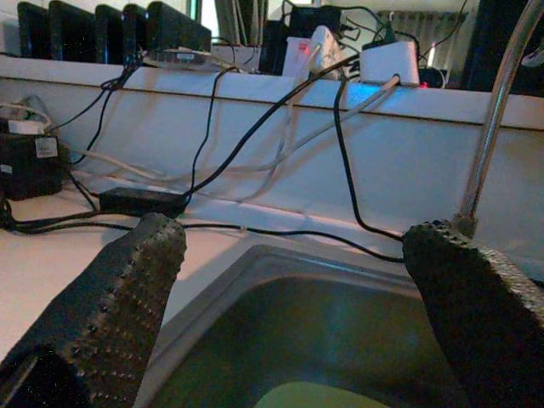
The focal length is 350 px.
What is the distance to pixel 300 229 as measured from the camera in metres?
0.524

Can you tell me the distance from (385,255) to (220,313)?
0.258 meters

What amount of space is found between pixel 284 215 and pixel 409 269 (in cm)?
43.0

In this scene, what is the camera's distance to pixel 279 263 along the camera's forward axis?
0.446 metres

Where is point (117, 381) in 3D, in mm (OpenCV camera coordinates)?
(-29, 33, 62)

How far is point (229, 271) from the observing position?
1.359 ft

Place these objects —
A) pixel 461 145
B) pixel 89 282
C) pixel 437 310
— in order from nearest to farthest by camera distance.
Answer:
pixel 89 282 < pixel 437 310 < pixel 461 145

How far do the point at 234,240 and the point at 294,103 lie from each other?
0.214 m

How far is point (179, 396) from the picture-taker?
264 mm

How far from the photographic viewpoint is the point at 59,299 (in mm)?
63

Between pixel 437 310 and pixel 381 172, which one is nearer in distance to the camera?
pixel 437 310

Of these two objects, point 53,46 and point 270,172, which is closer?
point 270,172

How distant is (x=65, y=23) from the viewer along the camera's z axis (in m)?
0.648

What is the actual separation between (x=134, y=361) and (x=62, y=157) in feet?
2.276

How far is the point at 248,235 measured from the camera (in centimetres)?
52.4

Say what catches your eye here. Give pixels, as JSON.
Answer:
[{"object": "sink", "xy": [331, 323]}]

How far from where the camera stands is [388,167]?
459mm

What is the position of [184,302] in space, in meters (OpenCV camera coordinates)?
(-0.088, 0.102, 0.343)
